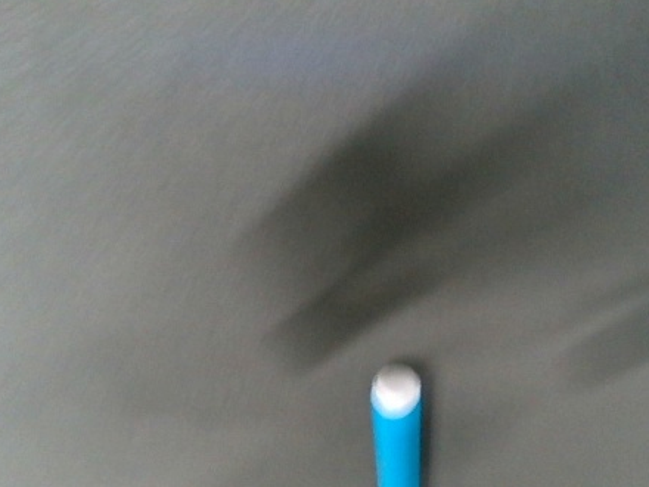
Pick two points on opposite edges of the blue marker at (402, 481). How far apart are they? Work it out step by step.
Physical size ≈ 1.4 cm
Opposite edges: (378, 481), (419, 481)
Size in pixels = 419 - 378 = 41 px
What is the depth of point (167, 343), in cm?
17.0
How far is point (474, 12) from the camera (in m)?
0.11
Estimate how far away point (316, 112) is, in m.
0.12
